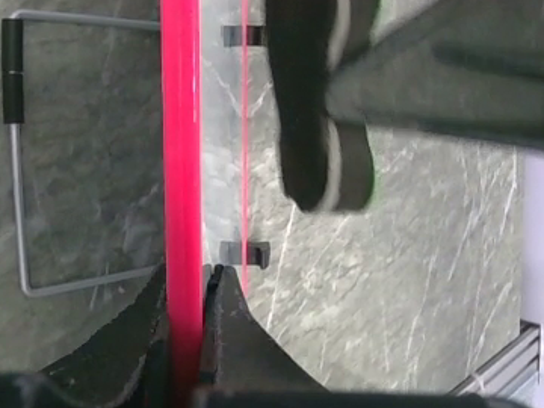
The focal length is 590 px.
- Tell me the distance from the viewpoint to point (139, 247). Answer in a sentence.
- Its depth is about 14.4 inches.
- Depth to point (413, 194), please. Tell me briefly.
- About 23.1 inches.
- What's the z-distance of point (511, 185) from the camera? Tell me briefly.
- Depth: 29.4 inches.
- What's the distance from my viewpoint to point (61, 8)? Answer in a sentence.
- It's roughly 12.3 inches from the lens.
